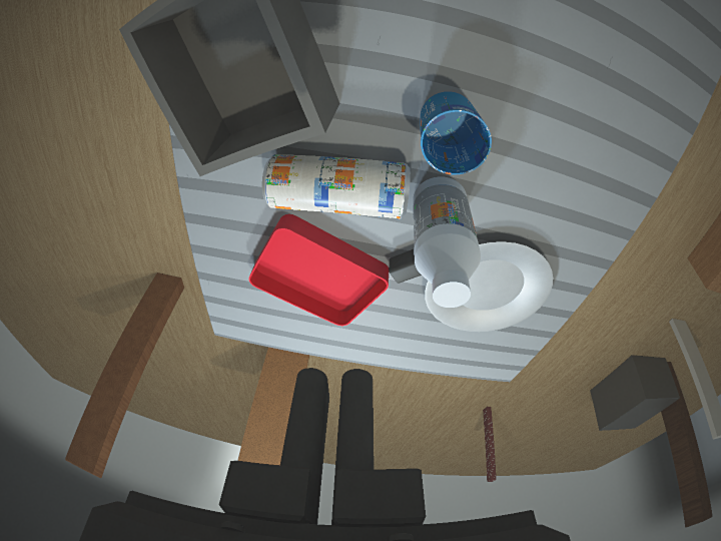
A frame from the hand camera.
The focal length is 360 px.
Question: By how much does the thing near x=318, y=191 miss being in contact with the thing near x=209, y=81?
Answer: about 2.2 cm

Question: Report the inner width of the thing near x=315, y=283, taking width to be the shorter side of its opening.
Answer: about 11.1 cm

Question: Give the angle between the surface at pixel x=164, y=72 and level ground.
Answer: about 90 deg

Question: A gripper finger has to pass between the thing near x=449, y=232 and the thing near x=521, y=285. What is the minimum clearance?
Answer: about 3.4 cm

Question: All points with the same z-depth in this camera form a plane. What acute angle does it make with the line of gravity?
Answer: about 45 deg

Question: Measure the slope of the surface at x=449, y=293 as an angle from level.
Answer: about 0 deg

